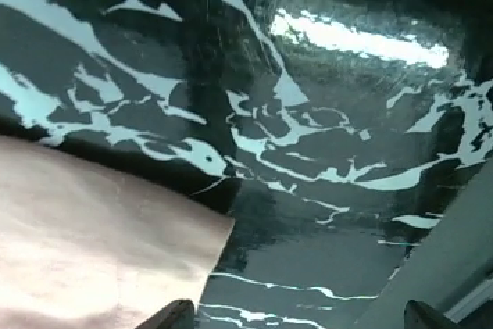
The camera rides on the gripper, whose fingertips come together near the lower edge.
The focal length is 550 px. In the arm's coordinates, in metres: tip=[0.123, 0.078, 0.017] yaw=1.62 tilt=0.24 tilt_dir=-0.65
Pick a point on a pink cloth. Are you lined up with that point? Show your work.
Pink cloth: pixel (10, 256)
Spot straight below the gripper: (304, 274)
Gap right in the image ≈ -0.087 m
Gap up in the image ≈ -0.001 m
Image right, in the arm's axes = (cos(yaw), sin(yaw)) = (cos(1.62), sin(1.62)) = (-0.049, 0.999)
Image up, in the arm's axes = (-sin(yaw), cos(yaw)) = (-0.999, -0.049)
Move = gap right × image right + gap up × image up = -0.087 × (-0.049, 0.999) + (-0.001) × (-0.999, -0.049) = (0.005, -0.087) m
Target = tip + move = (0.123, 0.078) + (0.005, -0.087) = (0.128, -0.009) m
Distance to move = √(0.005² + (-0.087)²) = 0.087 m
Lined up (within 0.02 m)? 0.087 ≥ 0.02, so no
